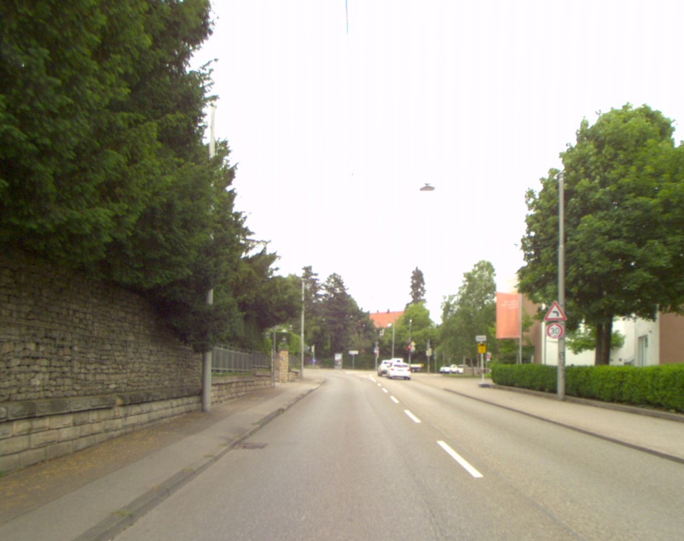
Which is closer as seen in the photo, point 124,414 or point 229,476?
point 229,476

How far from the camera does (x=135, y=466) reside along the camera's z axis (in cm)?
727

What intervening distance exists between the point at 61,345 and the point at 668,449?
422 inches

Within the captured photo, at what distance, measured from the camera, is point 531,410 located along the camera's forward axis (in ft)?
54.7

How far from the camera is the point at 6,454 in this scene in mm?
5994

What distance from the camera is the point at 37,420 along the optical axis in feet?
21.3

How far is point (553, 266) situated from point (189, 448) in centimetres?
1699

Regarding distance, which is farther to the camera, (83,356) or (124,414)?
(124,414)

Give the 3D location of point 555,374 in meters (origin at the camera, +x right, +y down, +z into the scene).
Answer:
(9.12, 4.43, 21.38)

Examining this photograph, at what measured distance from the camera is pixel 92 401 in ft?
27.4

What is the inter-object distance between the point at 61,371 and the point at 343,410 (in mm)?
10346

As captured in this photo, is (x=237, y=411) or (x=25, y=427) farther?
(x=237, y=411)

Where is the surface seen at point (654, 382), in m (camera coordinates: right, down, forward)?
(8.86, 3.19, 14.13)

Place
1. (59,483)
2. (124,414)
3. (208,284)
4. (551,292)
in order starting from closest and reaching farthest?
(59,483) → (124,414) → (208,284) → (551,292)

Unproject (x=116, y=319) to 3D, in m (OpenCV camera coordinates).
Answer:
(-4.32, 0.99, 9.98)

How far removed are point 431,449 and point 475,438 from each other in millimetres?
1999

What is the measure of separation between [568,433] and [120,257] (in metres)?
10.4

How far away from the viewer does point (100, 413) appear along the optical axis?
8.04 metres

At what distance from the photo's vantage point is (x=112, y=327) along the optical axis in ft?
32.0

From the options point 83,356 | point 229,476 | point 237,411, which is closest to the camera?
point 229,476

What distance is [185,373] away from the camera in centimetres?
1305

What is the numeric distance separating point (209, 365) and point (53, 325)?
5.97m

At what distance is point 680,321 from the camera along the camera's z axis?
2956 centimetres
